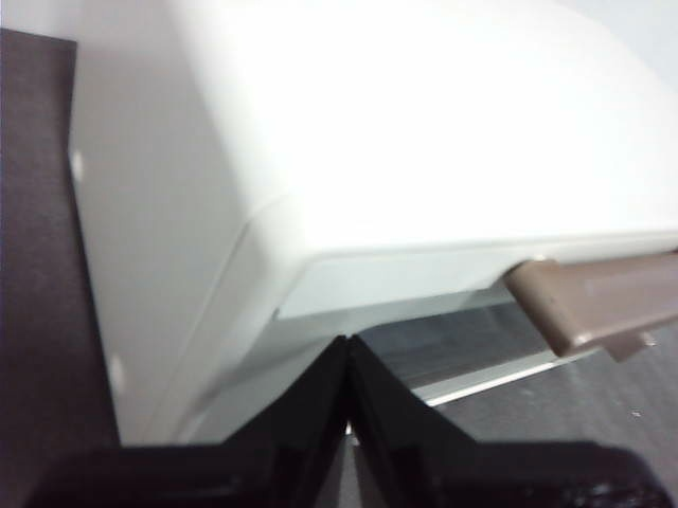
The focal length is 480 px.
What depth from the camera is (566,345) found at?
13.0 cm

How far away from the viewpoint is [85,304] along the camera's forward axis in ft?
0.887

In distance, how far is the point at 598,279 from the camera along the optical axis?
0.493ft

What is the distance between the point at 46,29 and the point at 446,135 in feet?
1.281

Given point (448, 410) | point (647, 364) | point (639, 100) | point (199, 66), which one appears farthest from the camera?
point (647, 364)

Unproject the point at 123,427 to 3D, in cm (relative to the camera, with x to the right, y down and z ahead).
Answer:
(-9.8, 7.5, 21.1)

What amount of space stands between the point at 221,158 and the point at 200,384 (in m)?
0.061

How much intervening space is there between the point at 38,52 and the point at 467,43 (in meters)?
0.348

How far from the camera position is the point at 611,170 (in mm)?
174

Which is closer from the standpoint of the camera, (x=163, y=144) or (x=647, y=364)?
(x=163, y=144)

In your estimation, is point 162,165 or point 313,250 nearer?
point 313,250

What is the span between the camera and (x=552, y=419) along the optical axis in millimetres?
388

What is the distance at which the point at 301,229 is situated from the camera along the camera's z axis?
91 mm

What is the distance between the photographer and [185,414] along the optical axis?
0.459 feet

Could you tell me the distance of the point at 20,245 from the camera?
0.907 ft

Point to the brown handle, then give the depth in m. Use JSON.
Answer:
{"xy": [594, 303], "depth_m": 0.142}

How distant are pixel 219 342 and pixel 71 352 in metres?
0.183

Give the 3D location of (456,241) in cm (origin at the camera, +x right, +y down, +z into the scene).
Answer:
(2.5, -0.3, 11.2)
